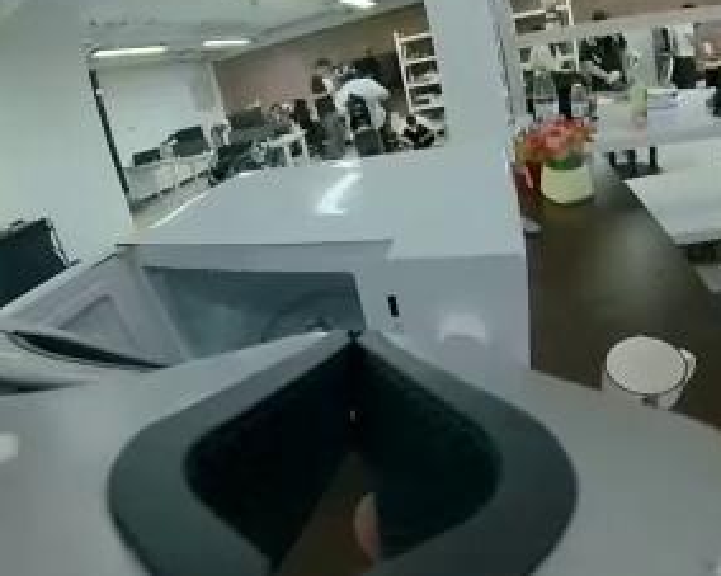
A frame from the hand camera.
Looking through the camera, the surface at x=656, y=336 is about 42.5 cm away.
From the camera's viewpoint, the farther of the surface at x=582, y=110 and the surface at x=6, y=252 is the surface at x=6, y=252.
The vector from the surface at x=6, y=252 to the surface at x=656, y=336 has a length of 341.9 cm.
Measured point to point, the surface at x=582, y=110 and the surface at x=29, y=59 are 427.0 cm apart.
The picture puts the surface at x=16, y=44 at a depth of 223.3 cm.
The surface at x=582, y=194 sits 75.8 cm from the camera.
